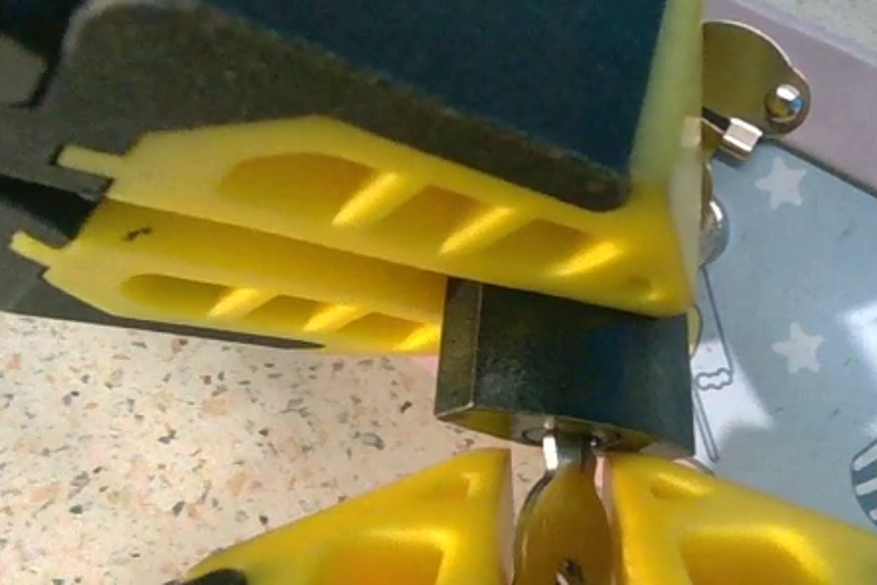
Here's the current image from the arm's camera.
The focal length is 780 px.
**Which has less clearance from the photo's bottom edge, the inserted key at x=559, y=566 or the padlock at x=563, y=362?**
the inserted key

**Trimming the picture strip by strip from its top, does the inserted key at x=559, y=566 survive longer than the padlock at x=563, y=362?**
yes

